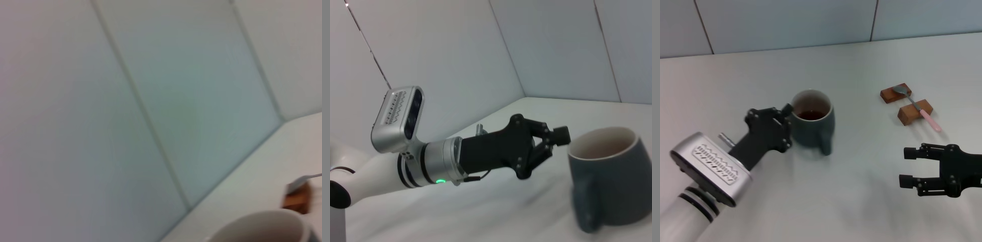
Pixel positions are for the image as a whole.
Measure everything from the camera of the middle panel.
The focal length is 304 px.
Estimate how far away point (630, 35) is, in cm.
56.1
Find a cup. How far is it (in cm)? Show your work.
Position in the image: (612, 186)
Endpoints: (605, 127), (617, 225)
Apparent size = sqrt((617 - 605)^2 + (225 - 127)^2) = 99 px
Actual size: about 11.2 cm
Depth = focal length * actual size / apparent size = 304 * 11.2 / 99 = 34.4 cm
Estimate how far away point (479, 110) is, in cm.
95.2
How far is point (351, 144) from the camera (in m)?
0.81
